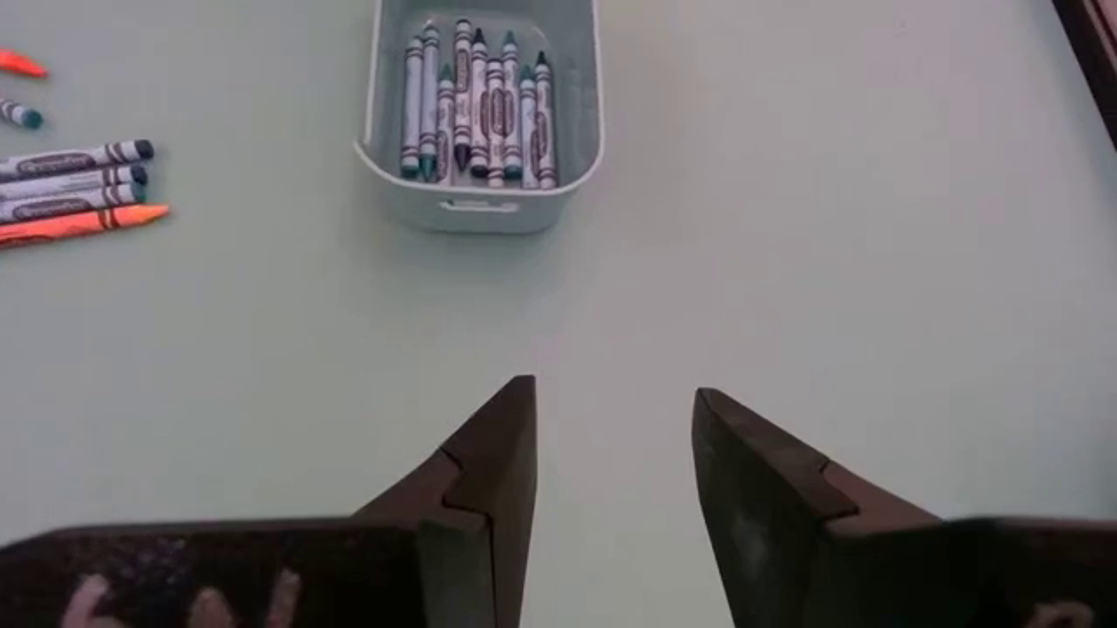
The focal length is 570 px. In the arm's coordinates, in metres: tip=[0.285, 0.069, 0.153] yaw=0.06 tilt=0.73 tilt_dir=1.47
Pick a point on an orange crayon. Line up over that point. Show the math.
Orange crayon: pixel (37, 232)
Going straight down, the gripper lands at: (547, 476)
Error right in the image ≈ -0.223 m
Error up in the image ≈ 0.097 m
Image right, in the arm's axes = (cos(yaw), sin(yaw)) = (cos(0.06), sin(0.06)) = (0.998, 0.060)
Image up, in the arm's axes = (-sin(yaw), cos(yaw)) = (-0.060, 0.998)
Move = error right · image right + error up · image up = -0.223 · (0.998, 0.060) + 0.097 · (-0.060, 0.998) = (-0.228, 0.083) m
New position = tip + move = (0.285, 0.069) + (-0.228, 0.083) = (0.057, 0.152) m
Length of the move = √((-0.228)² + 0.083²) = 0.243 m
Already lined up (within 0.02 m)? 0.243 ≥ 0.02, so no
